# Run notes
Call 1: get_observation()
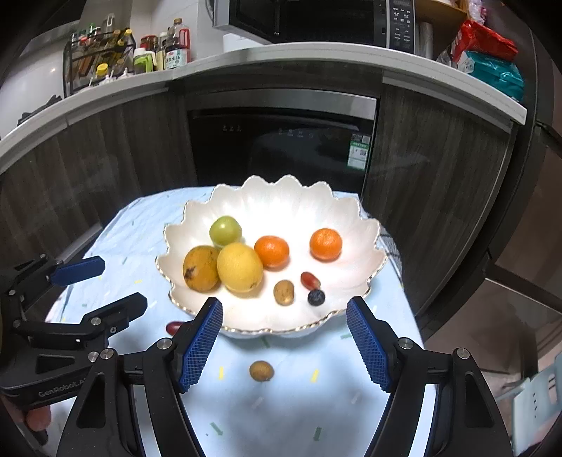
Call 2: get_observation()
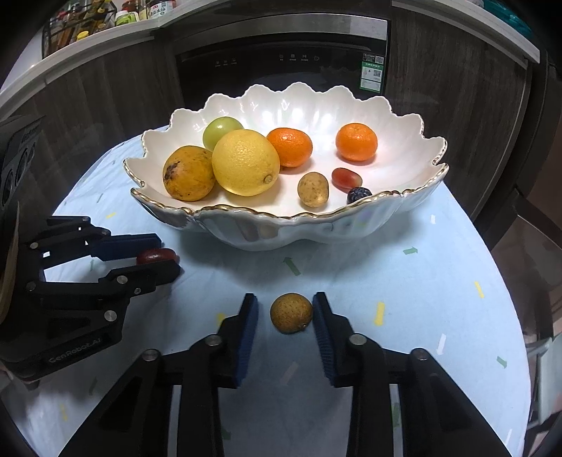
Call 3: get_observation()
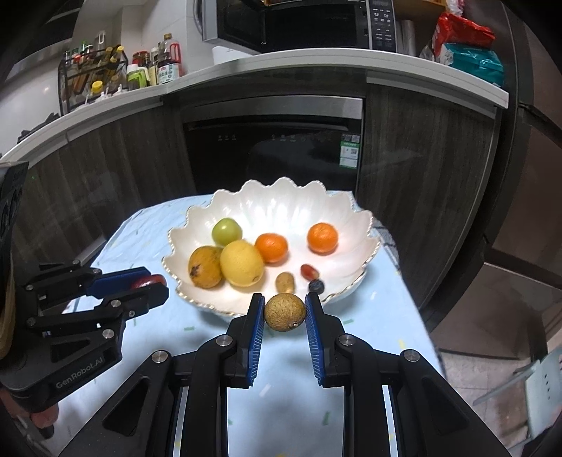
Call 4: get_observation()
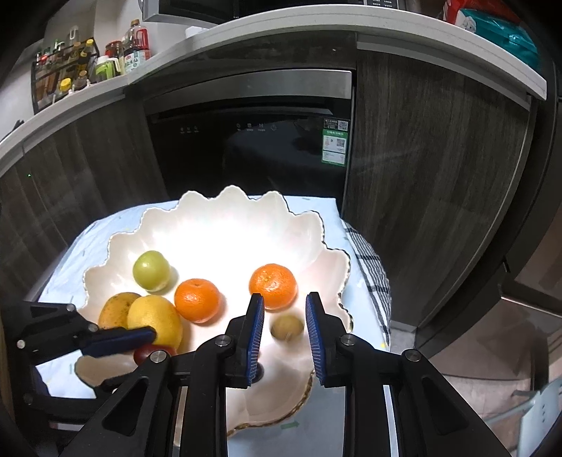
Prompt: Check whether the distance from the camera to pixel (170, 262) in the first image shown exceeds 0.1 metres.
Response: Yes

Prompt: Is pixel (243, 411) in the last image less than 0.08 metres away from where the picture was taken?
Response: No

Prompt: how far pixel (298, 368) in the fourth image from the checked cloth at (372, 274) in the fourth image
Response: 0.153 metres

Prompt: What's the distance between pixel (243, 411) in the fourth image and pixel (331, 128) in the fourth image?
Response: 0.394 metres

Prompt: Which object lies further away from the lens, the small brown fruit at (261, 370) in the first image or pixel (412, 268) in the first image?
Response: Pixel (412, 268) in the first image

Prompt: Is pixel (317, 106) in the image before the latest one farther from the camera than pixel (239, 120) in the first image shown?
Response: No

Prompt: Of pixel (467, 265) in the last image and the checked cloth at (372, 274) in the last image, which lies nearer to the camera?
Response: The checked cloth at (372, 274) in the last image

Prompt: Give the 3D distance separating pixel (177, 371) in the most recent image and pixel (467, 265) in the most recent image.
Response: 0.528 metres

